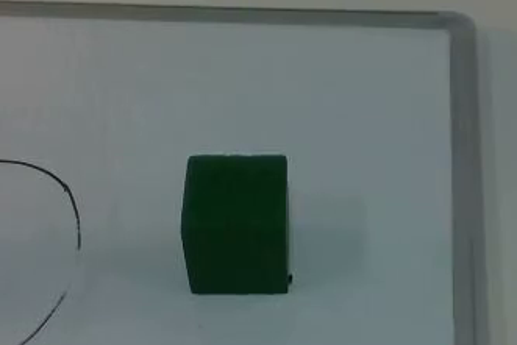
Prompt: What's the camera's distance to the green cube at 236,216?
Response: 43.2 centimetres

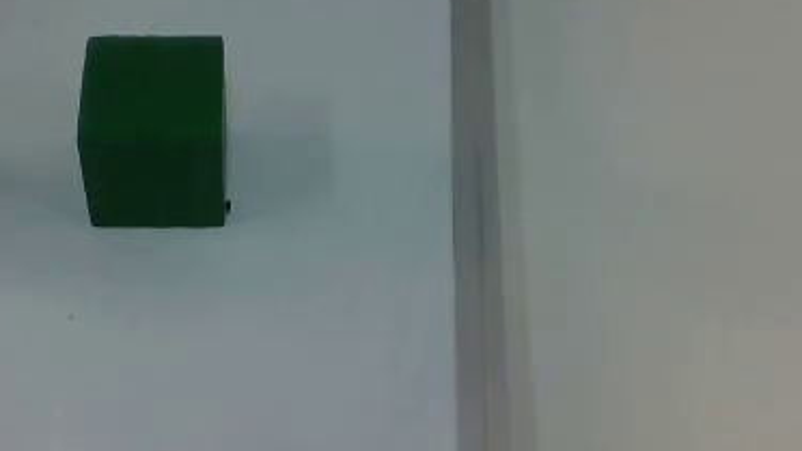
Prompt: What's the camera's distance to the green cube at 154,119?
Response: 43.2 centimetres

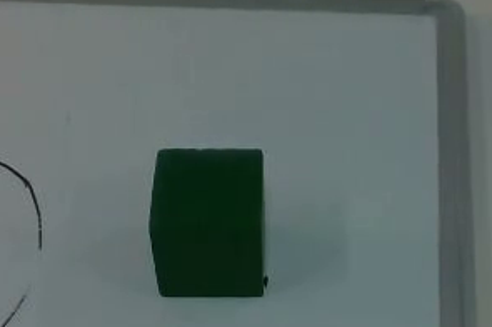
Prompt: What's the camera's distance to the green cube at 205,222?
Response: 43.1 centimetres

